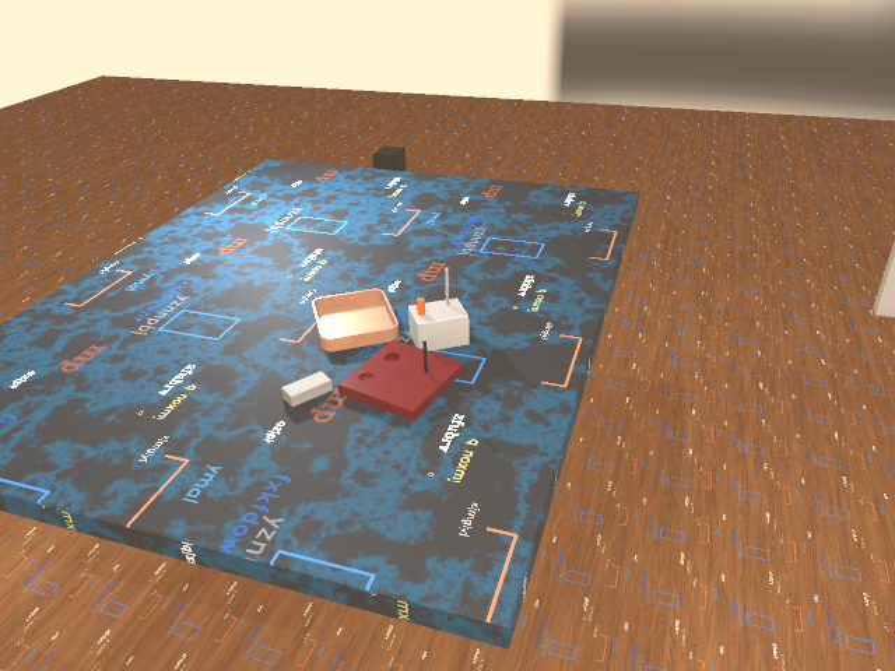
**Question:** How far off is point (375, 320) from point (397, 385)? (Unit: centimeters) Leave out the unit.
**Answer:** 16

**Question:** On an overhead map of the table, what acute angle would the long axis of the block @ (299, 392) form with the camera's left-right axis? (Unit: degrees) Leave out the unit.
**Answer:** 37

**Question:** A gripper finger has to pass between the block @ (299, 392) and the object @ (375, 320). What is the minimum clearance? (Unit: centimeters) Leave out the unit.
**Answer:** 6

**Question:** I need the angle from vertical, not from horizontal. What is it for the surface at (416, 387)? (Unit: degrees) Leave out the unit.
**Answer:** 90

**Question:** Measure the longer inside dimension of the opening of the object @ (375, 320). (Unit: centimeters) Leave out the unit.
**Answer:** 10

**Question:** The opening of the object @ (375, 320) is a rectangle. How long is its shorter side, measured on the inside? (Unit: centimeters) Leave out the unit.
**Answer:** 9

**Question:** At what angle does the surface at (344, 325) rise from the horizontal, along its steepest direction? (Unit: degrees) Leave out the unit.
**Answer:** 0

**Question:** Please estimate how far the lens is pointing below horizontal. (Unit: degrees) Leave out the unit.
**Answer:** 32

